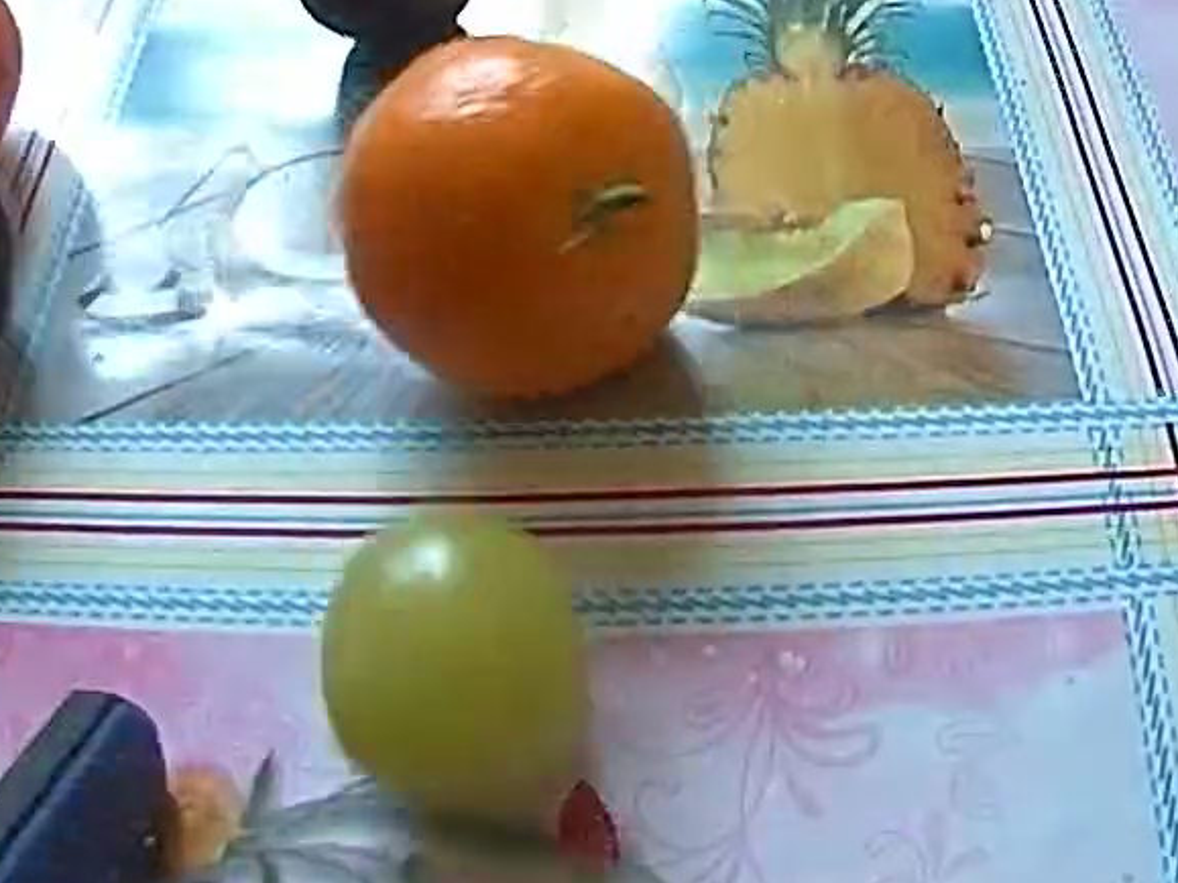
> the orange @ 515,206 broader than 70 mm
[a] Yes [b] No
[b]
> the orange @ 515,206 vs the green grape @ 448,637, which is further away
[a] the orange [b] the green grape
[a]
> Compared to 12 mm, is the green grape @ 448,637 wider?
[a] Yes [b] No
[a]
